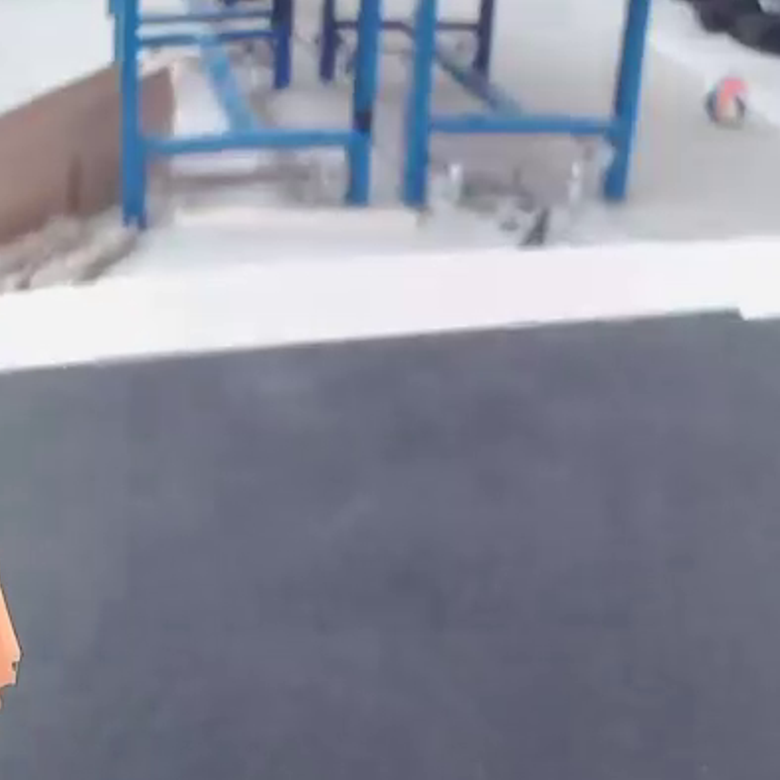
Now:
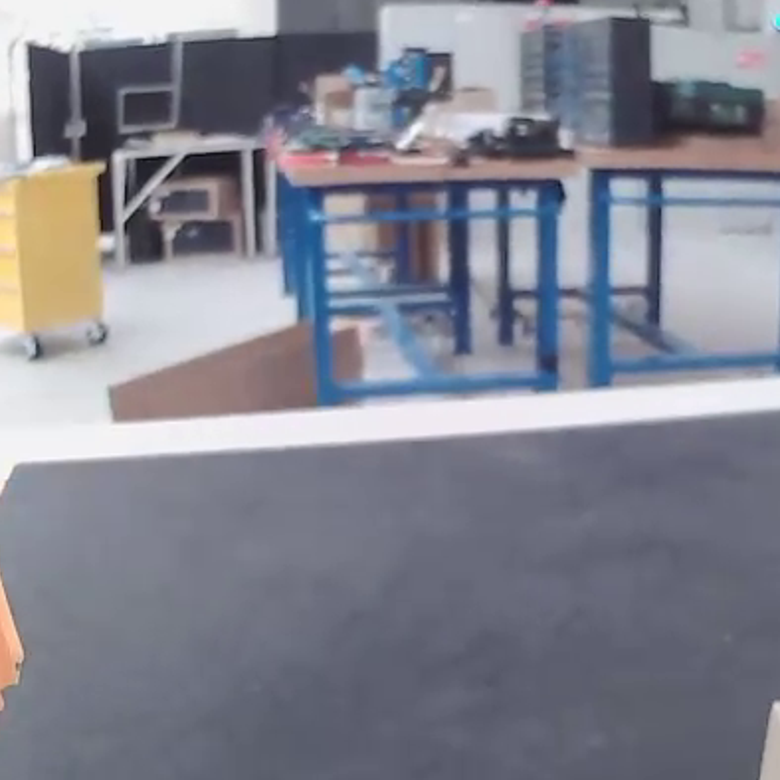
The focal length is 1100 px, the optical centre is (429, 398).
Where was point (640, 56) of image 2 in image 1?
out of view
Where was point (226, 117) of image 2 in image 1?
out of view
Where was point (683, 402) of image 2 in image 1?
[478, 273]
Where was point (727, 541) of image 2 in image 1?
[501, 517]
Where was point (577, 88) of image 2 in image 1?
out of view
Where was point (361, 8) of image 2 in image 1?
out of view
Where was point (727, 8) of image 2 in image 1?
out of view
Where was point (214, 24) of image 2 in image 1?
out of view
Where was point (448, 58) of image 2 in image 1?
out of view
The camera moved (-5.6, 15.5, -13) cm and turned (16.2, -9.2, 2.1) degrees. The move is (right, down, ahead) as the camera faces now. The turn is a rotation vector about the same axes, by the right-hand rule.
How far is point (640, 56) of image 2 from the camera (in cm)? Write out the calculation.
In image 1: out of view, so can't triangulate
Depth by eye ≈ 289.8 cm
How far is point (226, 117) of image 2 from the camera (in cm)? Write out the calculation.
In image 1: out of view, so can't triangulate
Depth by eye ≈ 727.6 cm
